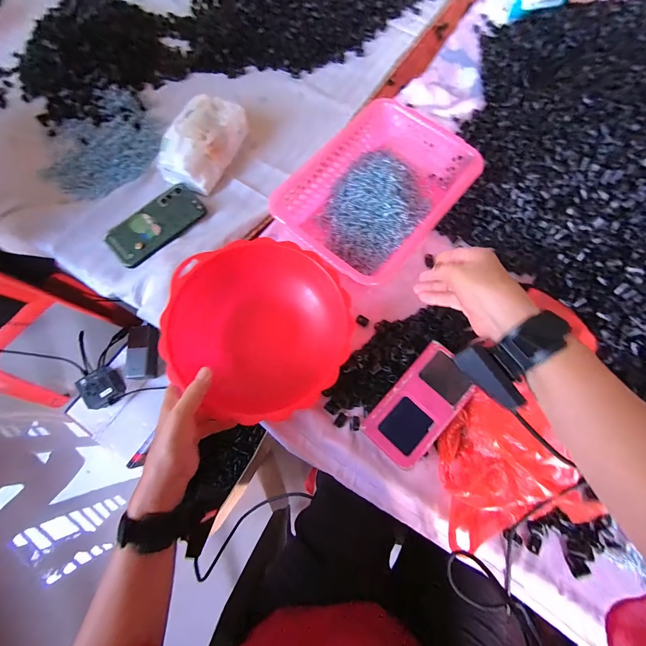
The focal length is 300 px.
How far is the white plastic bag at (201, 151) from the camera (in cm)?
53.0
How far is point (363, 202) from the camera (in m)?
0.470
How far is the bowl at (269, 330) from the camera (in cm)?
43.4
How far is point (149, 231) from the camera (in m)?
0.499
